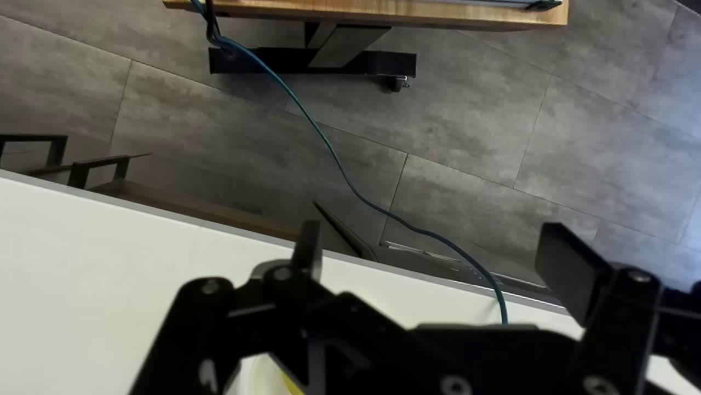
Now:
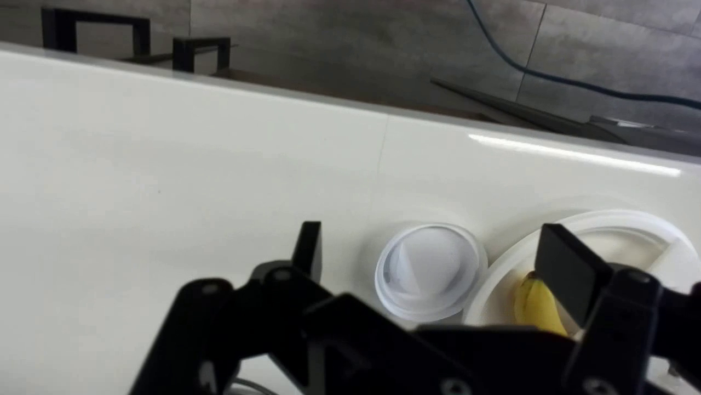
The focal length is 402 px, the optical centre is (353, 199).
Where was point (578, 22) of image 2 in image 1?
[431, 169]
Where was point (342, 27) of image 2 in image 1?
[247, 149]
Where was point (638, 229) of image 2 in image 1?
hidden
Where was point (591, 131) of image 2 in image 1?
[366, 251]
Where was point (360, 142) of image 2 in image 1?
[174, 244]
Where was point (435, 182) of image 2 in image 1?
[224, 273]
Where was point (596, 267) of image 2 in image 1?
on the gripper
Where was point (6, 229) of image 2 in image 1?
out of view
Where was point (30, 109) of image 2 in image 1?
out of view
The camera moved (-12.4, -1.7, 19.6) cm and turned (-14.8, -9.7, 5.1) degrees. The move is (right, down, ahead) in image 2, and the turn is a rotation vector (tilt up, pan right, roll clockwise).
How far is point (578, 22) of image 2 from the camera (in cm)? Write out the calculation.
In image 1: (431, 169)
Lens distortion: small
Without the rotation = (431, 169) rotated by (14.8, 9.7, -5.1) degrees = (504, 44)
Disparity in x = 504 - 578 = -74 px
Pixels from centre = 504 - 353 = 151 px
Depth = (focal length · move right - pixels from centre · move ahead) / disparity = (402 · (-12.4) - 151 · 19.6) / (-74) = (-4984.8 - 2959.6) / (-74) = -7944.4 / (-74) = 107.4 cm
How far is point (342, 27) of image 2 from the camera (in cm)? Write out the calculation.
In image 1: (247, 149)
Lens distortion: small
Without the rotation = (247, 149) rotated by (14.8, 9.7, -5.1) degrees = (304, 48)
Disparity in x = 304 - 342 = -38 px
Pixels from centre = 304 - 353 = -49 px
Depth = (focal length · move right - pixels from centre · move ahead) / disparity = (402 · (-12.4) - (-49) · 19.6) / (-38) = (-4984.8 - (-960.4)) / (-38) = -4024.4 / (-38) = 105.9 cm
